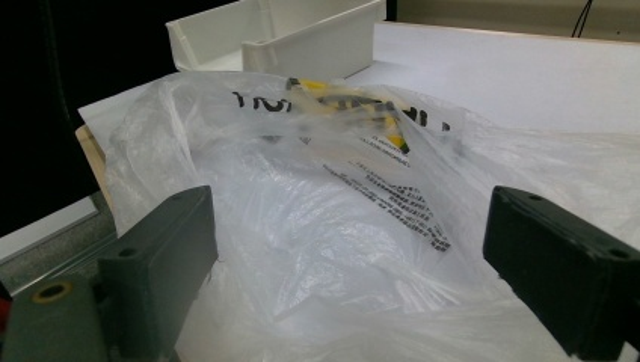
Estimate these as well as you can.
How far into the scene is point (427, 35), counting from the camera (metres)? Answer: Its depth is about 0.50 metres.
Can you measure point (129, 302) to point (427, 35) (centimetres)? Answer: It's about 54 centimetres.
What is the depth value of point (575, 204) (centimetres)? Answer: Its depth is about 20 centimetres.
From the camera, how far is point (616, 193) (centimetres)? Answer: I'd estimate 21 centimetres.
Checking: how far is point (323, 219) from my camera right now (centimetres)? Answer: Around 23 centimetres.
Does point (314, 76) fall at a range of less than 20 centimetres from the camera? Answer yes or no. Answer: No
